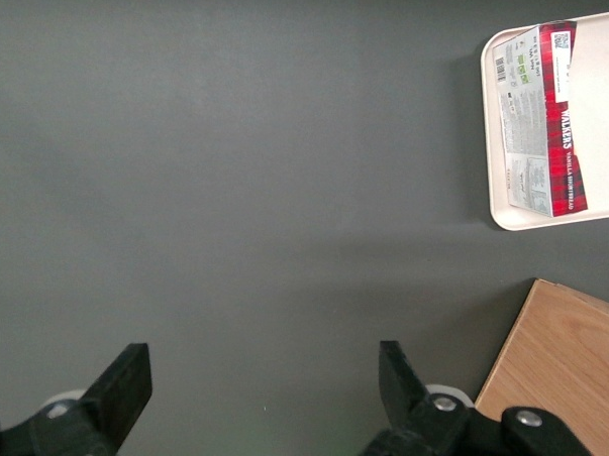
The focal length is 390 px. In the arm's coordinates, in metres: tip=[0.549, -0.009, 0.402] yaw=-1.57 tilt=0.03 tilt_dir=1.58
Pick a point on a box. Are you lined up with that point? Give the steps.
Box: at (542, 118)
Spot straight below the gripper: (289, 209)
Error right in the image ~ 0.289 m
Error up in the image ~ 0.116 m
Image right, in the arm's axes = (cos(yaw), sin(yaw)) = (cos(-1.57), sin(-1.57)) = (0.001, -1.000)
Image up, in the arm's axes = (-sin(yaw), cos(yaw)) = (1.000, 0.001)
Move = error right * image right + error up * image up = 0.289 * (0.001, -1.000) + 0.116 * (1.000, 0.001) = (0.116, -0.289) m
Target = tip + move = (0.549, -0.009) + (0.116, -0.289) = (0.665, -0.298) m
Distance to move = sqrt(0.116**2 + (-0.289)**2) = 0.311 m
Lined up (within 0.02 m)? 0.311 >= 0.02, so no
